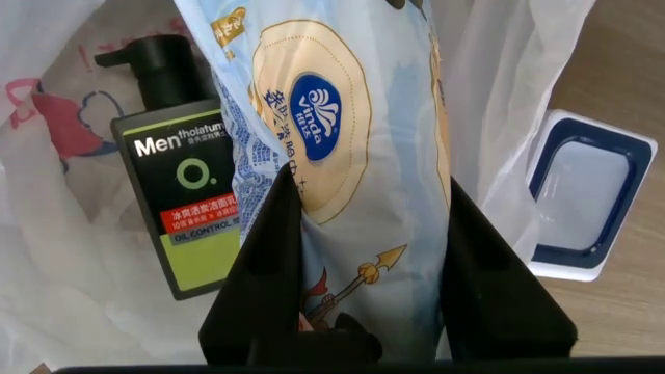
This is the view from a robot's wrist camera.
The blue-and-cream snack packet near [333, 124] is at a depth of eight centimetres.
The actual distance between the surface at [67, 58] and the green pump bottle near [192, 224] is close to ten centimetres.
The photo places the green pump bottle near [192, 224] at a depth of sixteen centimetres.
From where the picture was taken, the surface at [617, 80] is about twenty-five centimetres away.
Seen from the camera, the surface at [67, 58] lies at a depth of sixteen centimetres.
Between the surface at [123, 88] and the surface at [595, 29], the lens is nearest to the surface at [123, 88].
